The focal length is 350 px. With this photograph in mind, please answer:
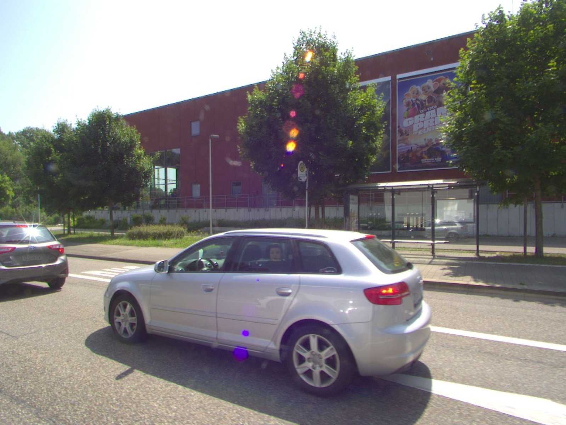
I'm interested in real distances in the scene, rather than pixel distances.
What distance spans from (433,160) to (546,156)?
1324 centimetres

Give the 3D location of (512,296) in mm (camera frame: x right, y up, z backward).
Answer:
(4709, -1660, -7363)

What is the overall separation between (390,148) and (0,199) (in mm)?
44381

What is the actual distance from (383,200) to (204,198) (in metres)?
16.6

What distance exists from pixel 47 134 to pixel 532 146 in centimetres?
2807

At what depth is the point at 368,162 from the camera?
1465 cm

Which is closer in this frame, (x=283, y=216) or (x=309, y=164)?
(x=309, y=164)

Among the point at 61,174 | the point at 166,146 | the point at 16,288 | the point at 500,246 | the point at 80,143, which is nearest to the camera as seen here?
the point at 16,288

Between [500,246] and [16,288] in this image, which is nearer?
[16,288]

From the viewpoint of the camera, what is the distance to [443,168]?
22932mm

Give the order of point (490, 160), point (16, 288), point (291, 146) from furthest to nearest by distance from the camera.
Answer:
1. point (291, 146)
2. point (490, 160)
3. point (16, 288)

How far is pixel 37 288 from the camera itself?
7.56 meters

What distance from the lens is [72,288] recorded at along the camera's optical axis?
7.63 meters

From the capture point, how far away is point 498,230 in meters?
20.1

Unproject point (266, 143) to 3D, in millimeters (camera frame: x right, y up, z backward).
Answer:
(-653, 2540, -13443)

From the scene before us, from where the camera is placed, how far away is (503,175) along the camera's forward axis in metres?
11.7

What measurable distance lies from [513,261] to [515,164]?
2.83m

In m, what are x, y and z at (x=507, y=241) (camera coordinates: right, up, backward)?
(11.02, -1.35, -17.64)

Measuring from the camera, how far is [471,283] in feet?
26.0

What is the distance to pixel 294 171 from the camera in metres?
14.1

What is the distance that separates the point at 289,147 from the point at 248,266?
9.23 meters

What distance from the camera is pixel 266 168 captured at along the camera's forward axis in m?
13.8

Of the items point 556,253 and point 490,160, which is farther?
point 556,253
